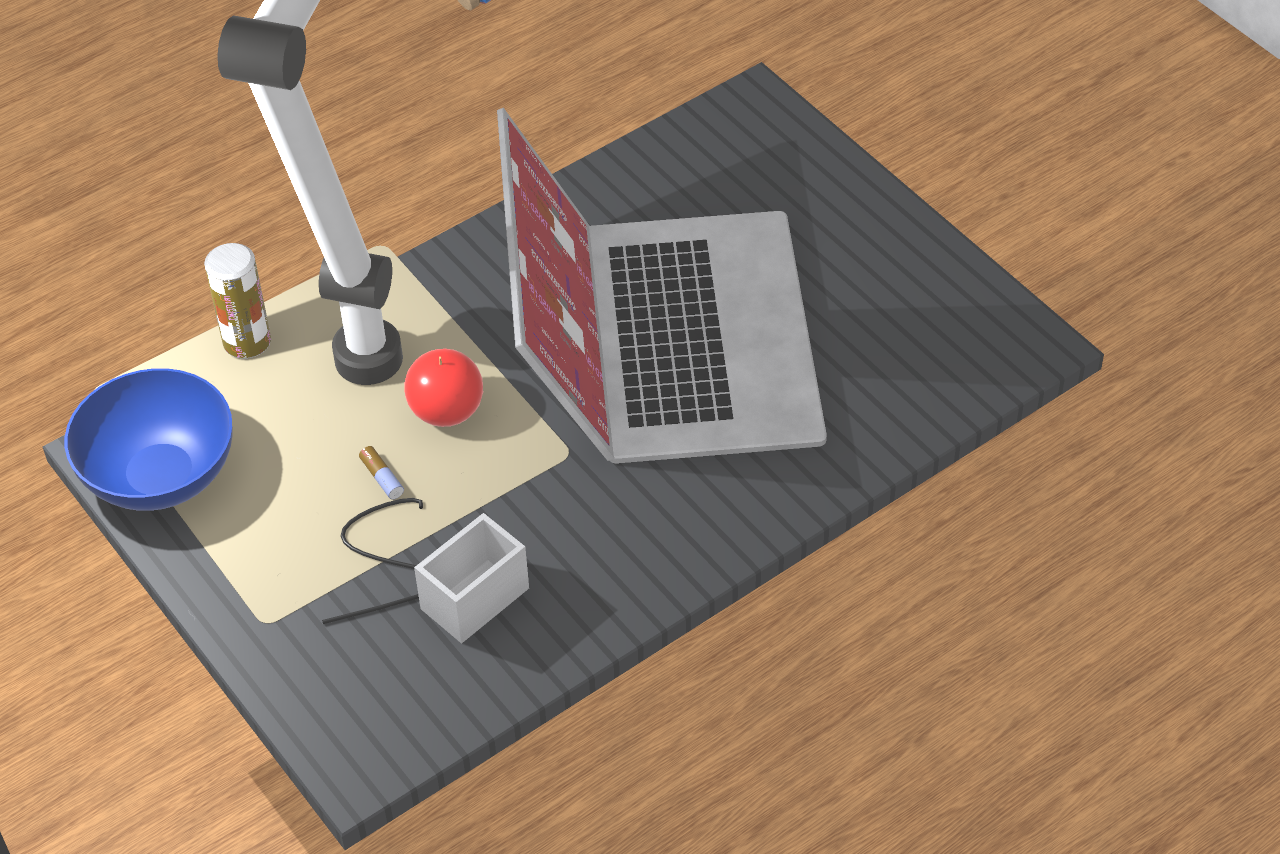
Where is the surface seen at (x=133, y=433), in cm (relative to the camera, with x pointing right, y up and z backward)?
(-53.6, -0.7, -257.1)

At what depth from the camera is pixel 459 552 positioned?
2.417m

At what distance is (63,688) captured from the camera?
3.162m

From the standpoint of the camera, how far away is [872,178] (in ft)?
9.211

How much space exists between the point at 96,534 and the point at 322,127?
2.731ft

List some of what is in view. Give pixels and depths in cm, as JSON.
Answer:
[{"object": "battery", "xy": [381, 472], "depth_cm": 252.2}, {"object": "can", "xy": [238, 300], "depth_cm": 257.3}]

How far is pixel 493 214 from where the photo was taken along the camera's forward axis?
2.783 m

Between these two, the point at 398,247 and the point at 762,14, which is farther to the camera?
the point at 762,14

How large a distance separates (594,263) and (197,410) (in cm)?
47.2

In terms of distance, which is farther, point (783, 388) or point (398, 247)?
point (398, 247)

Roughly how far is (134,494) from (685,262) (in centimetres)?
65.7

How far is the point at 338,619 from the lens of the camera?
242.4cm

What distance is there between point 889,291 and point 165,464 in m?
0.811

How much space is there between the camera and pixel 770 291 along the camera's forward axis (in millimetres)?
2682

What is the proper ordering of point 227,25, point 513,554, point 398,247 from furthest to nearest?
point 398,247 > point 513,554 > point 227,25

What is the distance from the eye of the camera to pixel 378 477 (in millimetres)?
2522

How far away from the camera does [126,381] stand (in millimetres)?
2554

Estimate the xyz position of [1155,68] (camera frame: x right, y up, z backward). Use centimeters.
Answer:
(82.2, 57.1, -387.0)
